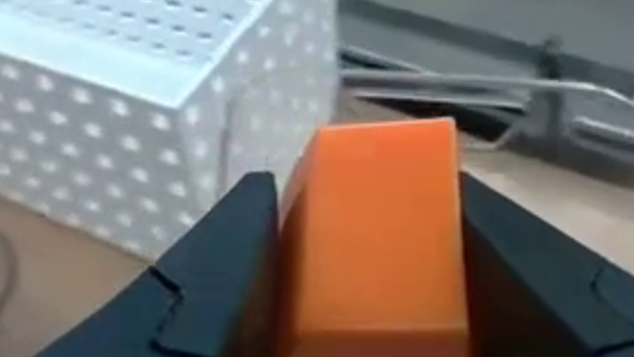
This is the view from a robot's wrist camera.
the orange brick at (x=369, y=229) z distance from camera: 9.1cm
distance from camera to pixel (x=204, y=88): 29.7cm
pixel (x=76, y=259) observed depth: 39.0cm
